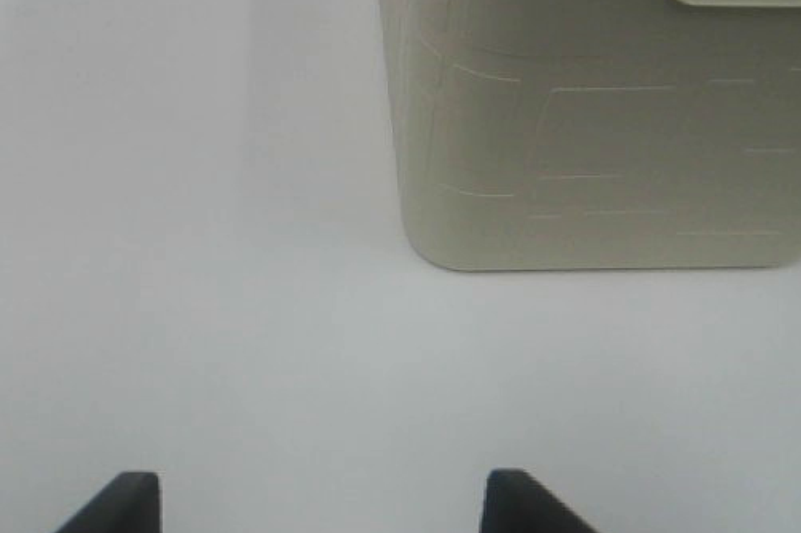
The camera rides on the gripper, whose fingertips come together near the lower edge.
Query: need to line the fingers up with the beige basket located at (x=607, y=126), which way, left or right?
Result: right
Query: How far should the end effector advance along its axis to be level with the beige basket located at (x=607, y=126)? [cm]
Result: 21.6
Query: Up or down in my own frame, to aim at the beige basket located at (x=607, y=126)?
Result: up
